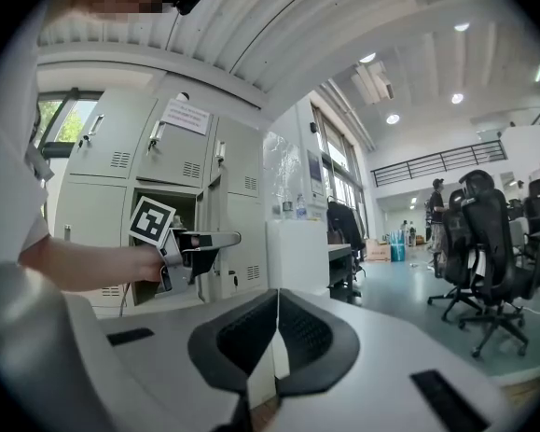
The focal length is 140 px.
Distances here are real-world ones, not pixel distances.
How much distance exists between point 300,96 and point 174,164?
1.491 metres

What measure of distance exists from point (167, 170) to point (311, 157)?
78.88 inches

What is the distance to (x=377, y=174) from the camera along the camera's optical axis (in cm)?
454.2

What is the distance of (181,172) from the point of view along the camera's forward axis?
51.2 centimetres

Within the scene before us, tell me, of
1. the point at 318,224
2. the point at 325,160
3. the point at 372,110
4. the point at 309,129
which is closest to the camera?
the point at 318,224

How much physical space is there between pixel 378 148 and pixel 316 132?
13.754ft

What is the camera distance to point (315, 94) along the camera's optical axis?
9.869 ft

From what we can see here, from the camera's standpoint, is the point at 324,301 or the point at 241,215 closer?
the point at 324,301

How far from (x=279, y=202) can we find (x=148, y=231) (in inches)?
30.27

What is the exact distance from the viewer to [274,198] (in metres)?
0.879

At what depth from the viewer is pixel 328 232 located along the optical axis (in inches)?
73.74

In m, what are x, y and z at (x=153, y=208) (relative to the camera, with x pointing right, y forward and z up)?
(-0.184, 0.188, 0.013)

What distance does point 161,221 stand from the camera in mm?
190

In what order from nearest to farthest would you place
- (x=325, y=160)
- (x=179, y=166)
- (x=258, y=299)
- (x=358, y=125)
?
(x=258, y=299), (x=179, y=166), (x=325, y=160), (x=358, y=125)

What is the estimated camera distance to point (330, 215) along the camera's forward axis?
2004 mm

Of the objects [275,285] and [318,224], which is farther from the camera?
[318,224]

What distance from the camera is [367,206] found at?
4221mm

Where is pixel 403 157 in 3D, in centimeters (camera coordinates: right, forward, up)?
(479.3, 368.1, 219.5)

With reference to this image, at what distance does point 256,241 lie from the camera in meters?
0.693

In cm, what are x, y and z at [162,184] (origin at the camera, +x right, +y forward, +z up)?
(-41.2, 46.7, 12.3)

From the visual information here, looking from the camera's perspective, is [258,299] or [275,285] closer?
[258,299]

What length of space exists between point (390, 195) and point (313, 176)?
14.296ft

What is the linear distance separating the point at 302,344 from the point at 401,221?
6150 millimetres
